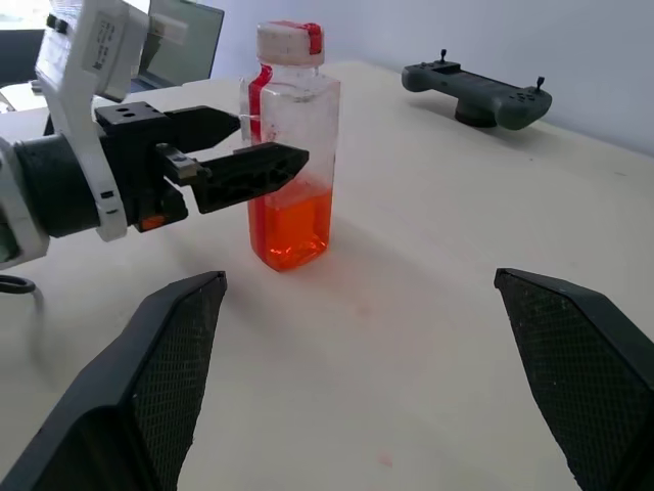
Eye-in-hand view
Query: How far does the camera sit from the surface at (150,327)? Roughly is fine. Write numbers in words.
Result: seven centimetres
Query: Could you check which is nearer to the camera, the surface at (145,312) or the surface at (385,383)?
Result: the surface at (145,312)
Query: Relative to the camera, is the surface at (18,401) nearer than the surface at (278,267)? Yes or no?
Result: yes
